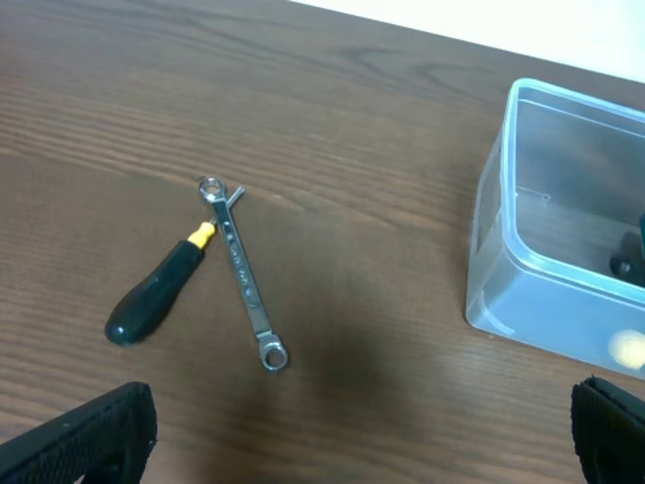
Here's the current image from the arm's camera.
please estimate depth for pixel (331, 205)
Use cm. ~36.0 cm
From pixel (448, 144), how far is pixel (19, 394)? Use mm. ~383 mm
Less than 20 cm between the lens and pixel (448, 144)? no
